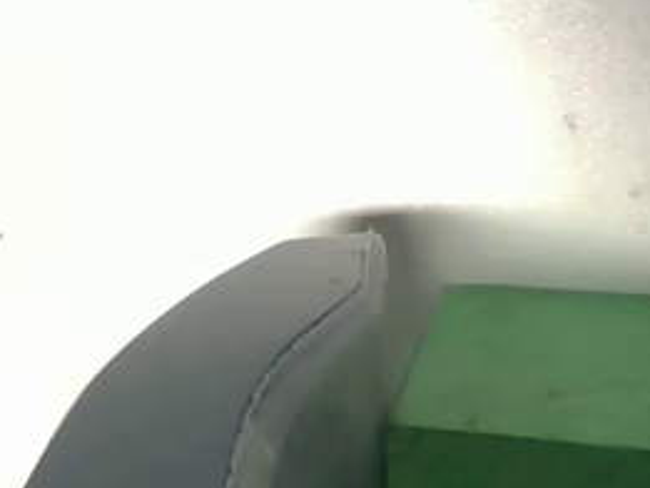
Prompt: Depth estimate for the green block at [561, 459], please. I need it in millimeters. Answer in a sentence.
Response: Along the camera's viewing axis, the green block at [561, 459] is 109 mm out.

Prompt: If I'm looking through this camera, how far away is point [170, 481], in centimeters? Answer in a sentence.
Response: The z-distance from the camera to point [170, 481] is 8.1 cm.

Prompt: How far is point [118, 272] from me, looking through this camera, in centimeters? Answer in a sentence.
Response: The camera is separated from point [118, 272] by 16.8 cm.

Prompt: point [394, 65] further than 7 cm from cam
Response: yes

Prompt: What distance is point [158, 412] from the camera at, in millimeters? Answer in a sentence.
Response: Point [158, 412] has a depth from the camera of 90 mm.

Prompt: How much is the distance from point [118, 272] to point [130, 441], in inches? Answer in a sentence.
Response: Point [118, 272] and point [130, 441] are 3.3 in apart.

